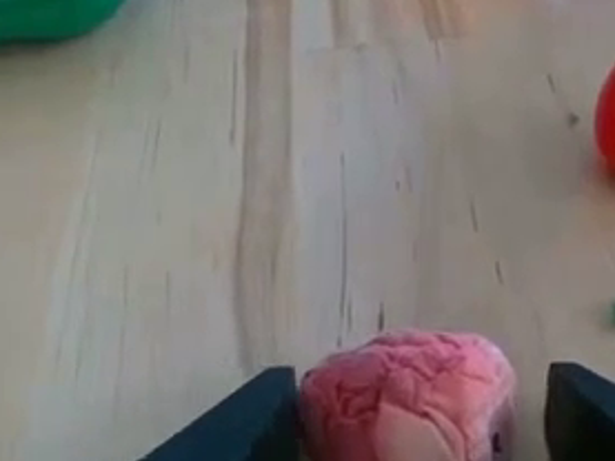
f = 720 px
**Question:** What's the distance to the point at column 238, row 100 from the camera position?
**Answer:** Roughly 16.0 centimetres

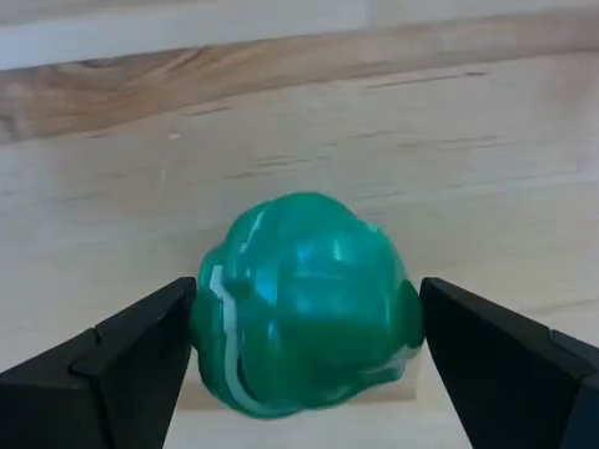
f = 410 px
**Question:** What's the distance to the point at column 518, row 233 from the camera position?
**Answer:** Roughly 11.9 centimetres

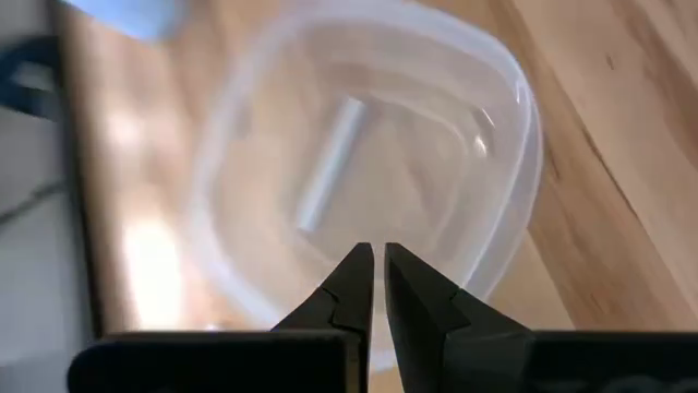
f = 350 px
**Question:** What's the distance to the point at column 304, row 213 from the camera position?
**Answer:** Roughly 21.4 centimetres

